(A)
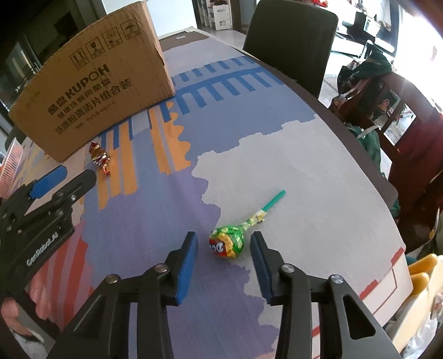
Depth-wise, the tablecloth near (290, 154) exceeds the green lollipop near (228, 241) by 47 millimetres.
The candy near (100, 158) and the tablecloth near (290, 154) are 212 millimetres apart.
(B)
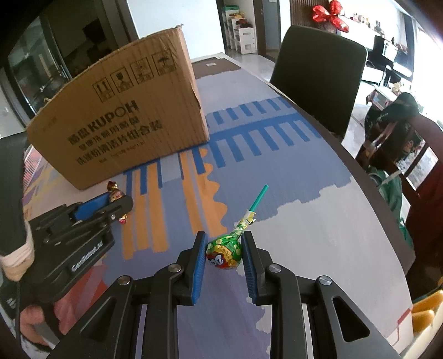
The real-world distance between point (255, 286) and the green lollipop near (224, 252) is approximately 38 millimetres.
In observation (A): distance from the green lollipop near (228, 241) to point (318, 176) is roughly 106 millimetres
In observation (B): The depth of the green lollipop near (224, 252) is 103 millimetres.
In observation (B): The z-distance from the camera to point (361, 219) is 138 millimetres.
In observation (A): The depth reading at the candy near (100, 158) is 161 millimetres.
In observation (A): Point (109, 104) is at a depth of 163 millimetres.
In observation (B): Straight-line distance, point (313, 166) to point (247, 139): 91 millimetres.
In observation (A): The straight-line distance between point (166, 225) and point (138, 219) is 31 millimetres.
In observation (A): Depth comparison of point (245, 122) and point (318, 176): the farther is point (245, 122).
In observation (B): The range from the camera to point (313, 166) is 180 millimetres.
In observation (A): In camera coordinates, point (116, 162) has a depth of 174 millimetres.
